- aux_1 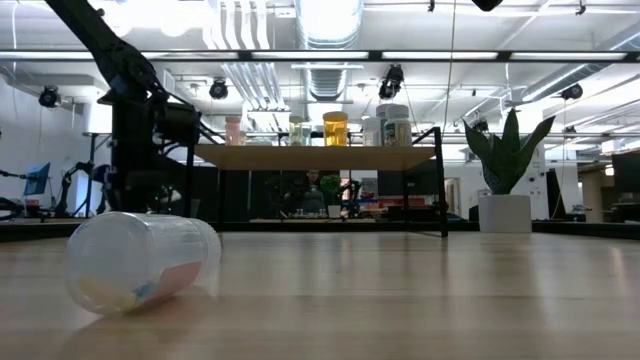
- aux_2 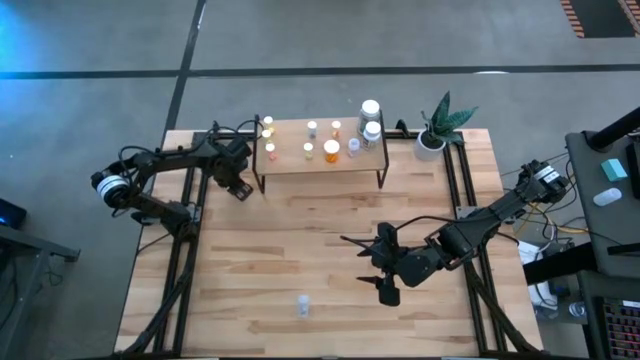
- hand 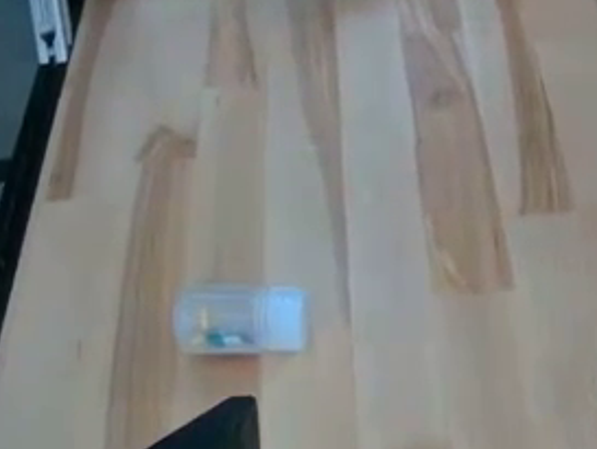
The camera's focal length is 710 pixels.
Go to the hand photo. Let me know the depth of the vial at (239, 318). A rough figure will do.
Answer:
14 in
